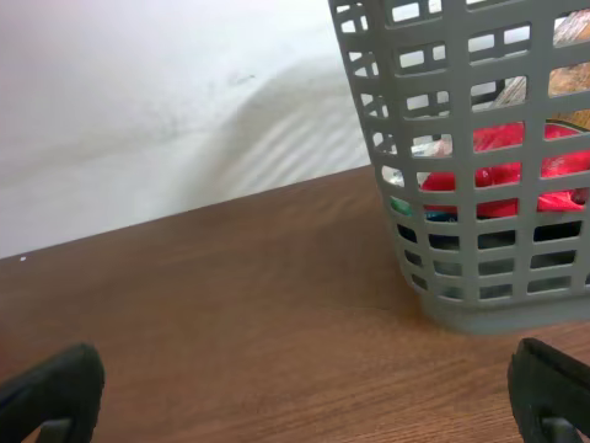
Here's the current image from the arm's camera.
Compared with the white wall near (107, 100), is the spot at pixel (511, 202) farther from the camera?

no

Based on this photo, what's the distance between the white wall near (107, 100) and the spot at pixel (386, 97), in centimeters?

48 centimeters

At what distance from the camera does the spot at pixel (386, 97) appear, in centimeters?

21 centimeters

